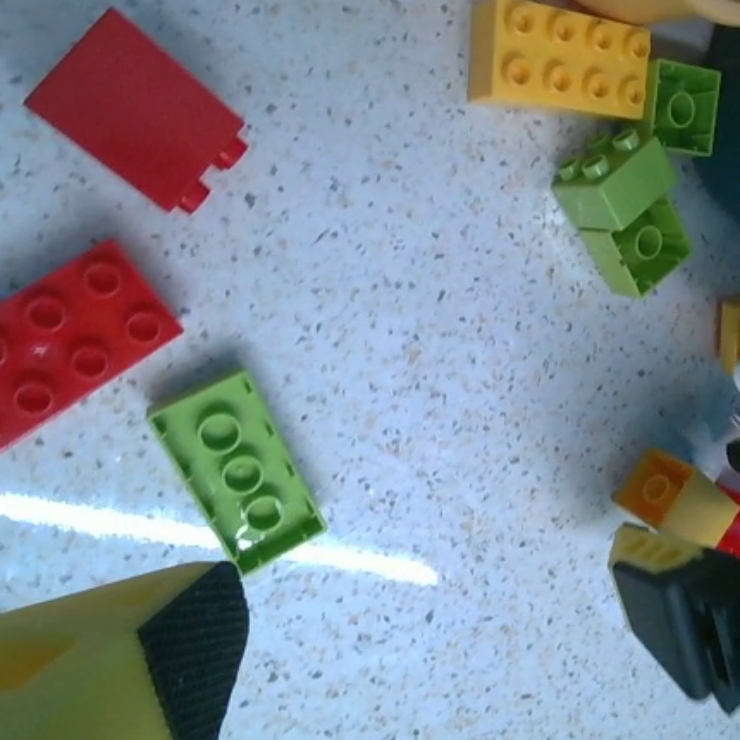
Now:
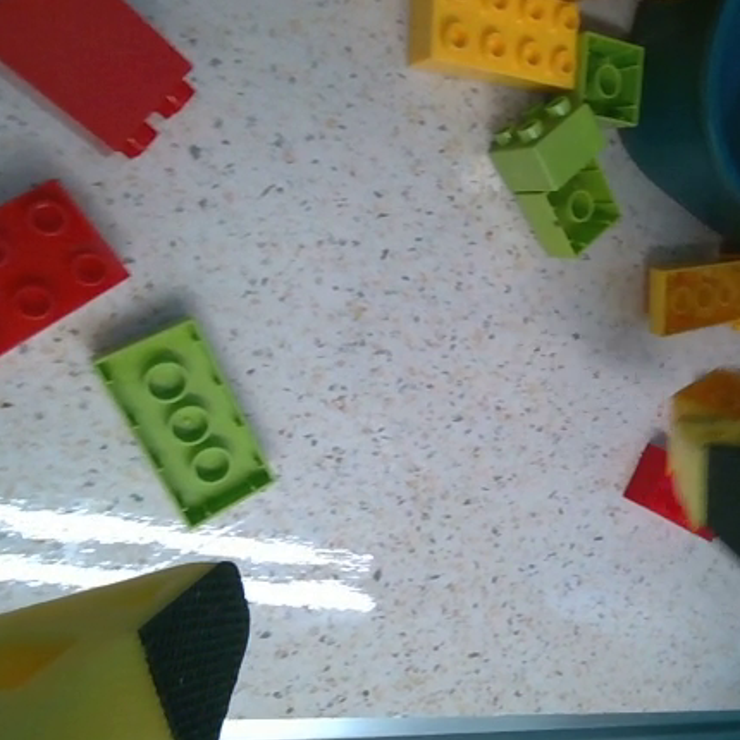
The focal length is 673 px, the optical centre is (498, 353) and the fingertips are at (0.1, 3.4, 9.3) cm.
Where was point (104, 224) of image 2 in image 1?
[160, 276]
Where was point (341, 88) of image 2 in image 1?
[398, 128]
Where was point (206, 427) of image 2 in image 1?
[258, 475]
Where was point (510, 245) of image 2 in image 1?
[572, 281]
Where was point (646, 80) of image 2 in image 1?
[722, 106]
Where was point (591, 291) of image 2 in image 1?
[658, 327]
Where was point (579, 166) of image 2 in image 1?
[647, 203]
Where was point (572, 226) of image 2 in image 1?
[638, 264]
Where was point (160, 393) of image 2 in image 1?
[214, 443]
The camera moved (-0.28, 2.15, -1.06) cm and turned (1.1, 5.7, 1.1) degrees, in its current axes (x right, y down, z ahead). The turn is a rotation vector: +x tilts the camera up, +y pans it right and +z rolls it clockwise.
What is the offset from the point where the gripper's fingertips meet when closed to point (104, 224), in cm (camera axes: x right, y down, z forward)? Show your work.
Match in image 1: (160, 276)
Lens distortion: small
With the camera's turn undone = (160, 276) rotated by (-1.1, -5.7, -1.1) degrees = (71, 293)
Parallax in y = 293 - 224 = 69 px
Pixels from centre = 293 - 353 = -60 px
Depth = (focal length * move down - pixels from centre * move ahead) / parallax = (673 * 2.15 - (-60) * (-1.06)) / 69 = (1446.95 - 63.6) / 69 = 1383.35 / 69 = 20.0 cm
Right of the camera: about -11.9 cm
Down from the camera: about -3.9 cm
From the fingertips = (right, down, depth) - fingertips = (-11.9, -3.9, 20.0) - (0.1, 3.4, 9.3) = (-12.0, -7.3, 10.7) cm
Between the fingers? no
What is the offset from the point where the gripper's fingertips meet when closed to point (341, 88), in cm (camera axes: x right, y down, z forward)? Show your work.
Match in image 1: (398, 128)
Lens distortion: small
With the camera's turn undone = (398, 128) rotated by (-1.1, -5.7, -1.1) degrees = (325, 141)
Parallax in y = 141 - 88 = 53 px
Pixels from centre = 141 - 353 = -212 px
Depth = (focal length * move down - pixels from centre * move ahead) / parallax = (673 * 2.15 - (-212) * (-1.06)) / 53 = (1446.95 - 224.72) / 53 = 1222.23 / 53 = 23.1 cm
Right of the camera = (x - centre x) * depth / focal length = (341 - 498) * 23.1 / 673 = -5.4 cm
Down from the camera = (y - centre y) * depth / focal length = (88 - 353) * 23.1 / 673 = -9.1 cm
From the fingertips = (right, down, depth) - fingertips = (-5.4, -9.1, 23.1) - (0.1, 3.4, 9.3) = (-5.5, -12.5, 13.8) cm
Between the fingers? no
